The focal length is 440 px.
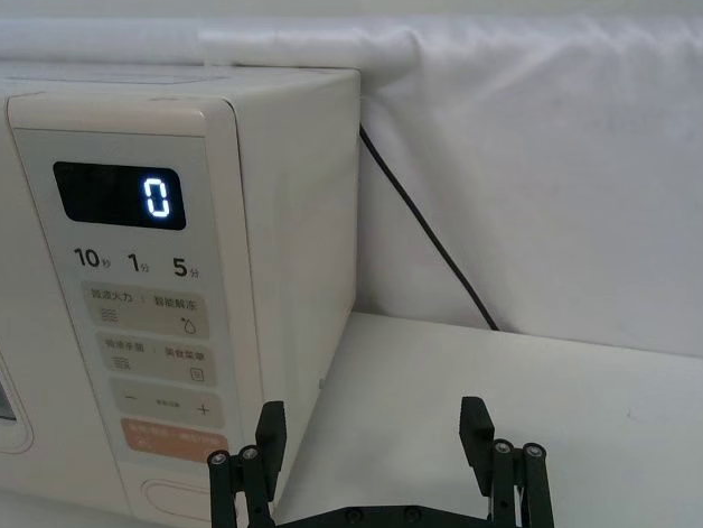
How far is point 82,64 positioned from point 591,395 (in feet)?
1.94

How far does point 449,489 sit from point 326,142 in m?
0.26

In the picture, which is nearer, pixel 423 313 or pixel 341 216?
pixel 341 216

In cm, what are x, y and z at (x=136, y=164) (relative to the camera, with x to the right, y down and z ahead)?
(-7.9, -3.6, 16.2)

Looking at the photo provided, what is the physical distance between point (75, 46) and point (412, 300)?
438mm

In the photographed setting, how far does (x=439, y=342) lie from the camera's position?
1.514 feet

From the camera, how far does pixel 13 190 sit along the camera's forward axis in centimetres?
17.8

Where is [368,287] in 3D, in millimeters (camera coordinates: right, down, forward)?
(20, 27, 505)

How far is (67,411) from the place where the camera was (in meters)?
0.23

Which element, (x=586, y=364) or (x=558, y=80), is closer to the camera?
(x=558, y=80)

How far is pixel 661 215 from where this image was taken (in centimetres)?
38.4

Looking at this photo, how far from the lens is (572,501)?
11.61 inches

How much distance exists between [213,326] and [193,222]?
4.7cm

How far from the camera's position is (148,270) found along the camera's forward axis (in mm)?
181

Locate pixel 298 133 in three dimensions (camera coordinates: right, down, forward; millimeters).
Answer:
(-29, -71, 241)

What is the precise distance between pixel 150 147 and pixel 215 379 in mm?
104

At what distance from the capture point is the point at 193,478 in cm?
23.4

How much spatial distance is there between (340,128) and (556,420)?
29.8cm

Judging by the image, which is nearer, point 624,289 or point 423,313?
point 624,289

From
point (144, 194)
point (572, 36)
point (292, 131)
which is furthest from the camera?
point (572, 36)

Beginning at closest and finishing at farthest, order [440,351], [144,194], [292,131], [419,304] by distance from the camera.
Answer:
[144,194] → [292,131] → [440,351] → [419,304]

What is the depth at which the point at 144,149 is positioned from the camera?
0.520 ft

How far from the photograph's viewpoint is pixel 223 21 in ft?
1.36
